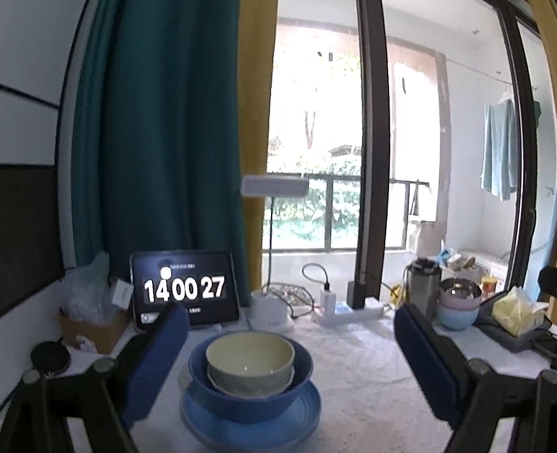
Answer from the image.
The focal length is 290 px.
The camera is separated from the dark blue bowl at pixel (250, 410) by twenty-nine centimetres.
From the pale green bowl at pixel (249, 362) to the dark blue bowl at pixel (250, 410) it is nine centimetres.
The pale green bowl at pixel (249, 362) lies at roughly thirty-eight centimetres from the camera.
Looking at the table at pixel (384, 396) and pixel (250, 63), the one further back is pixel (250, 63).
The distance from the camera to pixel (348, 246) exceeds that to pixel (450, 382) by two hundred thirty-three centimetres.
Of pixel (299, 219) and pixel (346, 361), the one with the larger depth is pixel (299, 219).
